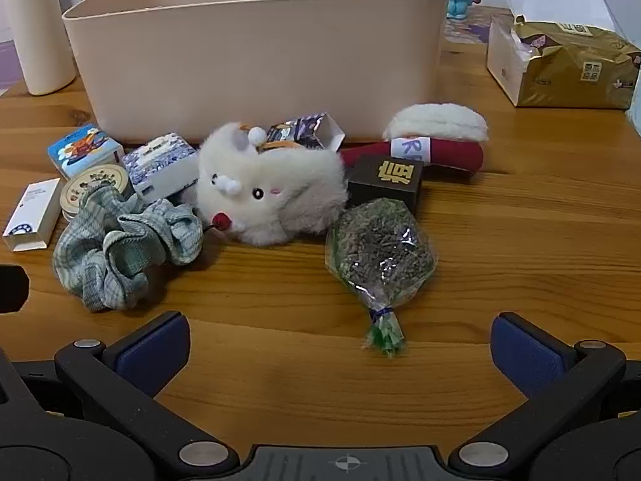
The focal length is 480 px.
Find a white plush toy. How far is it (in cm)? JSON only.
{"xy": [261, 199], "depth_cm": 25.1}
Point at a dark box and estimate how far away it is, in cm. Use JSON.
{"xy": [377, 176], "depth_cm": 26.4}
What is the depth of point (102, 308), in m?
0.223
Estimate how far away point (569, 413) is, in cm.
6.6
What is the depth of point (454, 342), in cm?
21.4
